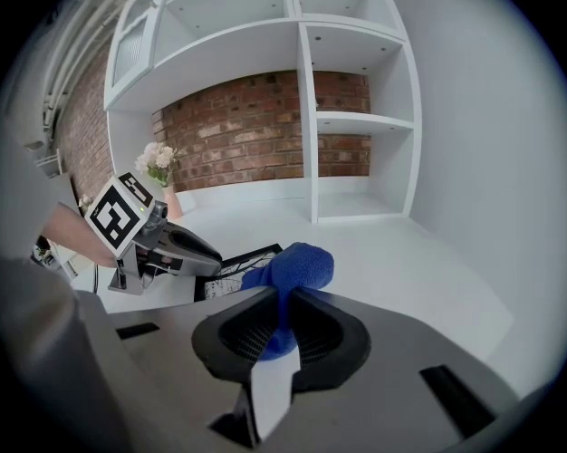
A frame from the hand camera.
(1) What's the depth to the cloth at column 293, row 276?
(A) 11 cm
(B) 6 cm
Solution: (A)
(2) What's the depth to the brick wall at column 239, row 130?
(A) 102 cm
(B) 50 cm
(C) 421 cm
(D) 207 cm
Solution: (B)
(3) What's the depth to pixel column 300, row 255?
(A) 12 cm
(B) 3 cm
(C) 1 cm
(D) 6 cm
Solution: (A)
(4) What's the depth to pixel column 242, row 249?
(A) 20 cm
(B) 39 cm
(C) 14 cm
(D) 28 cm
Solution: (D)
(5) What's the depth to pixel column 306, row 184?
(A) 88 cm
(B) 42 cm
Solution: (B)
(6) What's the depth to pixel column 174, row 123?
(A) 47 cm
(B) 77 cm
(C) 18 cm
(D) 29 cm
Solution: (A)
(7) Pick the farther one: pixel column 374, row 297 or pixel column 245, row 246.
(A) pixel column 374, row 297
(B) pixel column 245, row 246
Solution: (B)
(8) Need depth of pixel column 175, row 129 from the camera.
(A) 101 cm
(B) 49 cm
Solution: (B)
